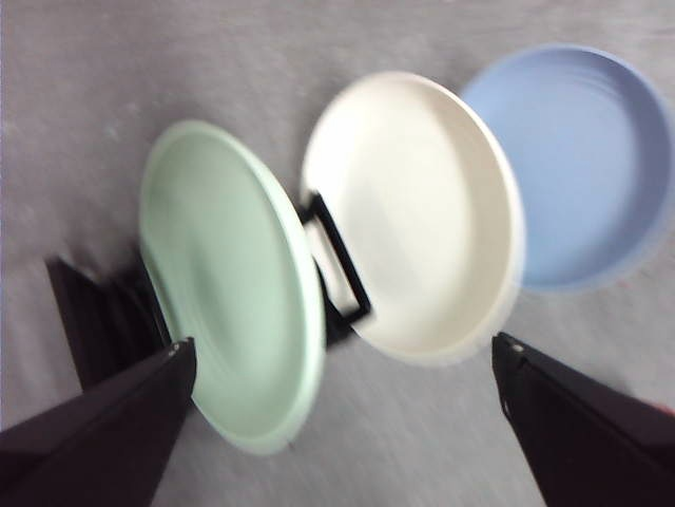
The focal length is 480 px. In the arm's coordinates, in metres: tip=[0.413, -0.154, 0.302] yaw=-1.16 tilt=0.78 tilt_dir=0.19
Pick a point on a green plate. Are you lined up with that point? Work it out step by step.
Green plate: pixel (228, 261)
Spot straight below the gripper: (289, 413)
Offset right in the picture ≈ -0.040 m
Offset up in the picture ≈ 0.093 m
Picture right, in the arm's axes = (cos(yaw), sin(yaw)) = (cos(-1.16), sin(-1.16)) = (0.399, -0.917)
Picture up, in the arm's axes = (-sin(yaw), cos(yaw)) = (0.917, 0.399)
Move = offset right · picture right + offset up · picture up = -0.040 · (0.399, -0.917) + 0.093 · (0.917, 0.399) = (0.069, 0.074) m
New position = tip + move = (0.413, -0.154) + (0.069, 0.074) = (0.482, -0.080) m
Length of the move = √(0.069² + 0.074²) = 0.101 m
Lined up (within 0.02 m)? 0.101 ≥ 0.02, so no
